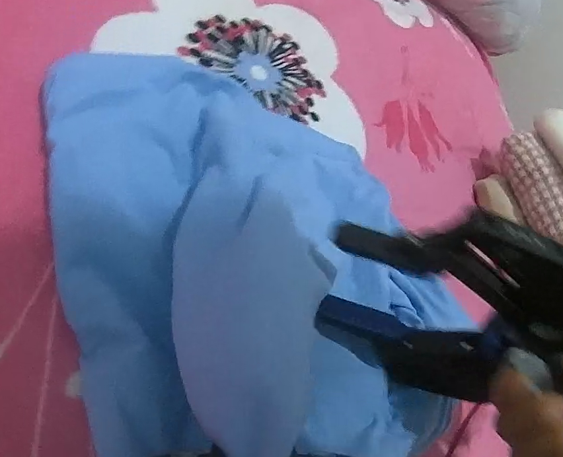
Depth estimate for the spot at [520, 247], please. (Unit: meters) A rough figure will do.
0.20 meters
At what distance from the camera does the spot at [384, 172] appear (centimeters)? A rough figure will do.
43 centimeters
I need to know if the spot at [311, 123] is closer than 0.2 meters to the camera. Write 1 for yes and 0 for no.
0
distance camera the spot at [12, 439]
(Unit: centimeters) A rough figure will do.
16 centimeters
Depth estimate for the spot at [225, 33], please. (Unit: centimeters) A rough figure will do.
37 centimeters
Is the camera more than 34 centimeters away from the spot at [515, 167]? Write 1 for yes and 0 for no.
1
